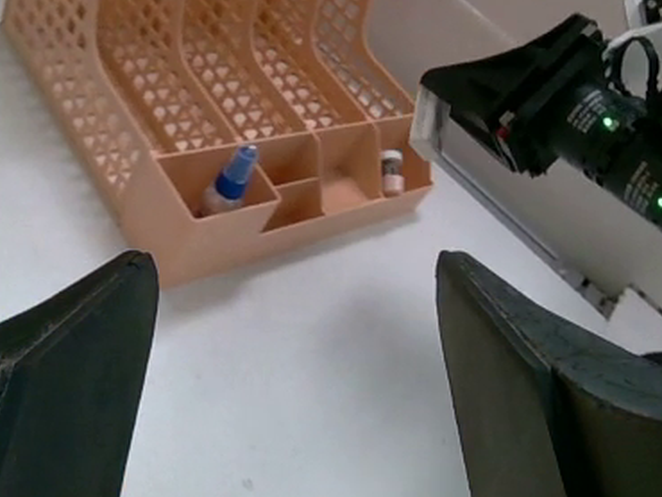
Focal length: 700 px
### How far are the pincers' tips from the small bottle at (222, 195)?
36.9 centimetres

